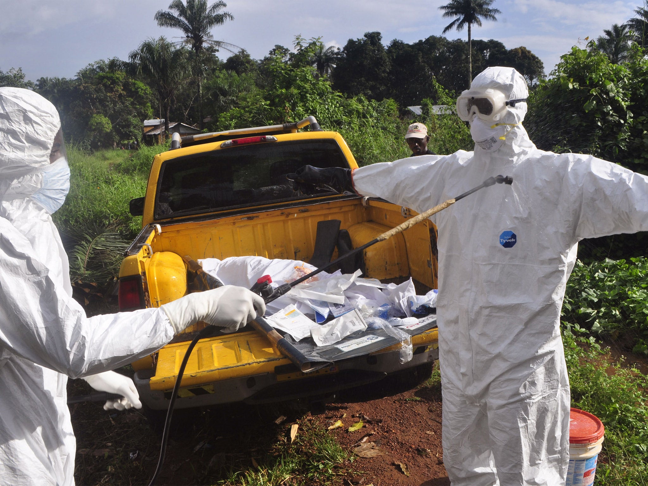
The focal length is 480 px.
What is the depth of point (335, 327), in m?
2.789
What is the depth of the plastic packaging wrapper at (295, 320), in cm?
288.1
